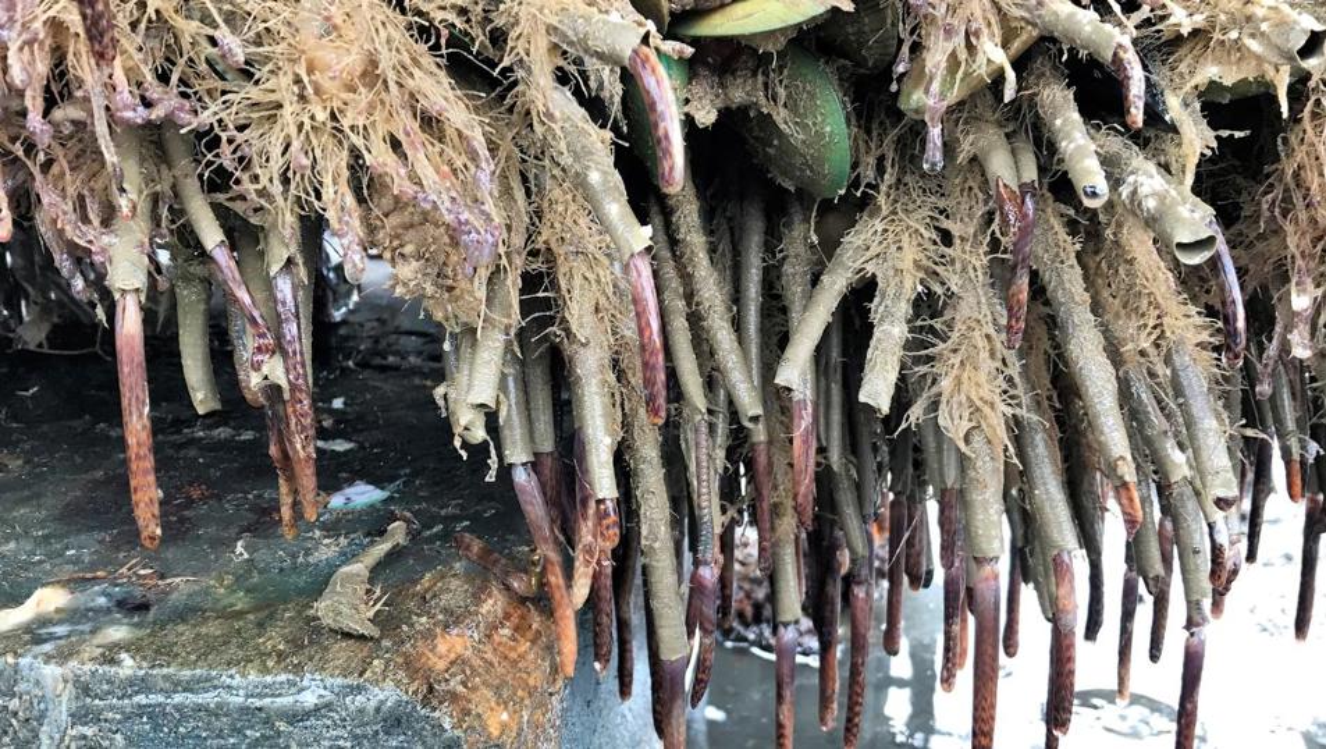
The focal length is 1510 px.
Please, the length of the hanging worm tube at (132,334)? Tell me briefly. Probably 7.1 inches.
Please tell me the depth of the hanging worm tube at (132,334) as seen from the camera. Tell me briefly. 19.6 inches or so.
